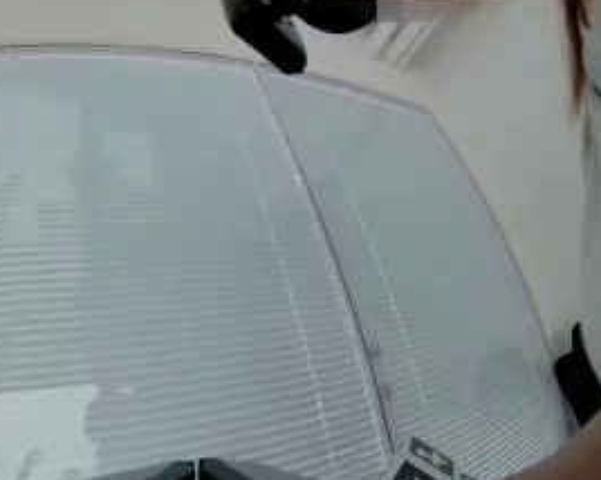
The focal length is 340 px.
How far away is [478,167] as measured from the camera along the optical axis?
1.903 meters

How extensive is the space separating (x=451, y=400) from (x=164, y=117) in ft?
4.028

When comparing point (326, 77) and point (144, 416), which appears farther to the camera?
point (326, 77)

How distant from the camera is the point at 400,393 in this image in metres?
0.882

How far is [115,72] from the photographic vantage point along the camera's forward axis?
1.010 meters

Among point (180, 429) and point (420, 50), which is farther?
point (420, 50)

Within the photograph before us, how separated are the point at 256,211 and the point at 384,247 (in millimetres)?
448

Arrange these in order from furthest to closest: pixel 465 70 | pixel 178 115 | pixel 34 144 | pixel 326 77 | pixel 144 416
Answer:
pixel 465 70, pixel 326 77, pixel 178 115, pixel 34 144, pixel 144 416

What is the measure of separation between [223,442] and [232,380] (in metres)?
0.136

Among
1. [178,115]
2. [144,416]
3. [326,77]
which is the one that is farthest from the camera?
[326,77]

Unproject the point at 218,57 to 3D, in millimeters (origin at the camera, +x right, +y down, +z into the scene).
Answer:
(-288, -742, 1293)

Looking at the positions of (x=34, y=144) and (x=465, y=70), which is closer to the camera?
(x=34, y=144)

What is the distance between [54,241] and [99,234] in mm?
105

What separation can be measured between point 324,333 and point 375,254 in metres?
0.356

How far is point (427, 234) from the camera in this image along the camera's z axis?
1.310 metres

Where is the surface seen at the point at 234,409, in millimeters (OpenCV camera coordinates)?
(-126, 353, 640)

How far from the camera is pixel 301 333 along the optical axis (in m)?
0.825

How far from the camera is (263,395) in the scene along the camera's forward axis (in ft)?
2.261

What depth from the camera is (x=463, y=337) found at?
1130 millimetres

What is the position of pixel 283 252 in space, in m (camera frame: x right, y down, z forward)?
(-0.044, 0.032, 0.929)

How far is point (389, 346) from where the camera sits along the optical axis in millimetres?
943

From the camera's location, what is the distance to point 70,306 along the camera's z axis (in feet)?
1.879

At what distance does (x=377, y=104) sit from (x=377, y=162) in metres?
0.474
